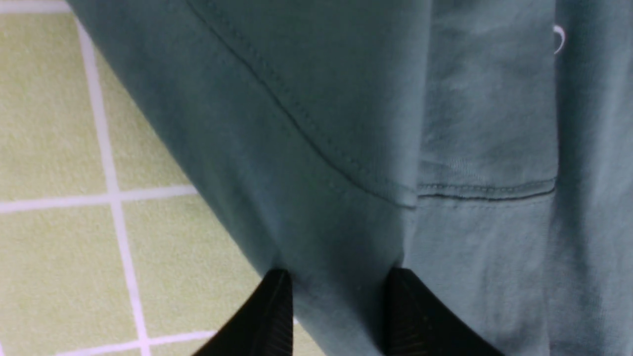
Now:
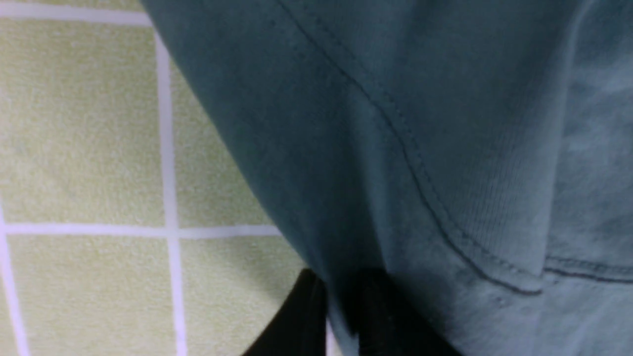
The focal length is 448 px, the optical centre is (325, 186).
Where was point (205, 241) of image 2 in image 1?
[146, 201]
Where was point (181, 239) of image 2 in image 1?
[123, 202]
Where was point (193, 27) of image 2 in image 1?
[109, 10]
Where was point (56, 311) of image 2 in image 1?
[16, 283]
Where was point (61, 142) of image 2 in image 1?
[3, 124]
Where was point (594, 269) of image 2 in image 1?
[485, 191]
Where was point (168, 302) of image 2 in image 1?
[119, 264]
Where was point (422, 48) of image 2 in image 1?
[311, 12]
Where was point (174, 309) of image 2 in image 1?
[126, 269]
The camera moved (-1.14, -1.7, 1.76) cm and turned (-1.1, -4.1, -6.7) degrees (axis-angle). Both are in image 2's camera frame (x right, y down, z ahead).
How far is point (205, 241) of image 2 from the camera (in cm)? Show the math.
In image 1: (146, 201)
Lens distortion: small
Corrected for the turn = (146, 201) rotated by (1.1, 4.1, 6.7) degrees = (182, 174)
Shift in y = 174 - 241 = -67 px
Pixels from centre = 174 - 186 = -12 px
Depth = (focal length × move down - pixels from centre × move ahead) / shift = (448 × (-1.7) - (-12) × 1.76) / (-67) = (-761.6 - (-21.12)) / (-67) = -740.48 / (-67) = 11.1 cm
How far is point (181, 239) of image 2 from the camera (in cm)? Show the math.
In image 1: (123, 202)
Lens distortion: small
Corrected for the turn = (123, 202) rotated by (1.1, 4.1, 6.7) degrees = (160, 172)
Shift in y = 172 - 239 = -67 px
Pixels from centre = 172 - 186 = -14 px
Depth = (focal length × move down - pixels from centre × move ahead) / shift = (448 × (-1.7) - (-14) × 1.76) / (-67) = (-761.6 - (-24.64)) / (-67) = -736.96 / (-67) = 11.0 cm
